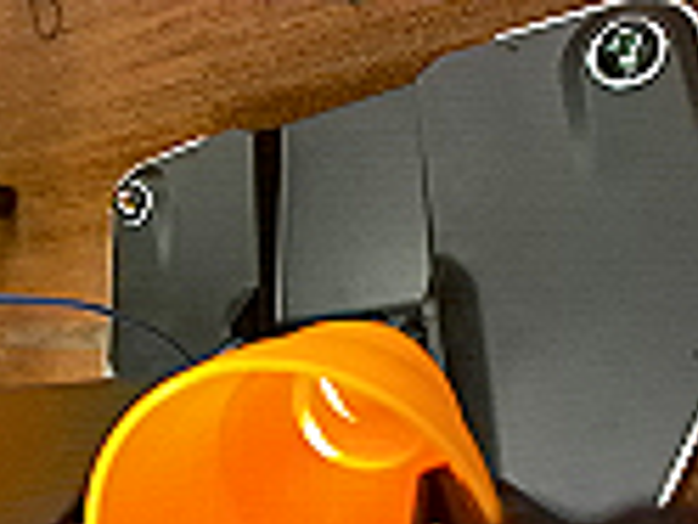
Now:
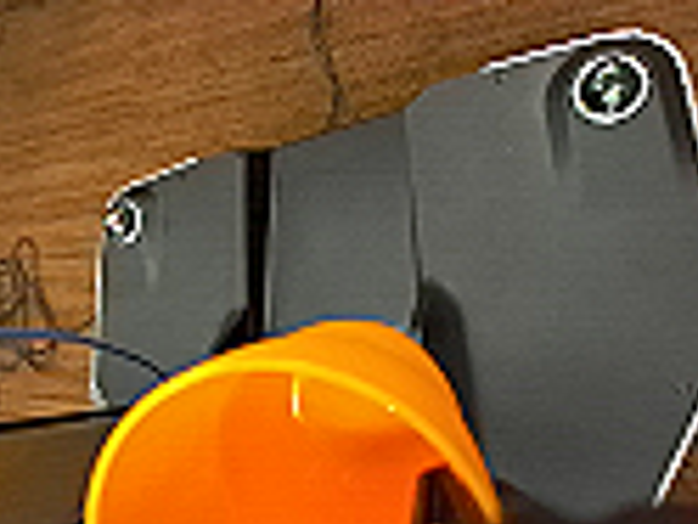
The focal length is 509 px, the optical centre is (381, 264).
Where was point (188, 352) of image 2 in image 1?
[201, 327]
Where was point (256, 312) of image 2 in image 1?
[267, 291]
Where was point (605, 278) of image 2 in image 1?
[621, 249]
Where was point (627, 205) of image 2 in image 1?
[644, 174]
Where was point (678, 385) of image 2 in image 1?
[696, 356]
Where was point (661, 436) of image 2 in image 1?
[678, 407]
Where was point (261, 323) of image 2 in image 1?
[273, 302]
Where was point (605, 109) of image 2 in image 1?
[622, 75]
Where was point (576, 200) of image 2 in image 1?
[592, 169]
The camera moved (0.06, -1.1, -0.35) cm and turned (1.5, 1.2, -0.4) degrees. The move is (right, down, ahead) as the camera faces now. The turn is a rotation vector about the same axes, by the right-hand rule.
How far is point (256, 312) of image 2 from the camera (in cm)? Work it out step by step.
Same point in image 1: (267, 291)
Lens distortion: small
With the camera's turn undone = (267, 291) rotated by (-1.5, -1.2, 0.4) degrees = (255, 304)
Disparity in y = 304 - 312 = -8 px, too small to triangulate
Estimated depth ≈ 54.3 cm
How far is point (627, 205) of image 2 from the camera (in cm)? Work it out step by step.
Same point in image 1: (644, 174)
Lens distortion: small
With the camera's turn undone = (644, 174) rotated by (-1.5, -1.2, 0.4) degrees = (630, 190)
Disparity in y = 190 - 205 = -15 px
Pixels from centre = 190 - 264 = -74 px
Depth = (focal length × move down - pixels from centre × move ahead) / disparity = (509 × (-1.1) - (-74) × (-0.35)) / (-15) = (-559.9 - 25.9) / (-15) = -585.8 / (-15) = 39.1 cm
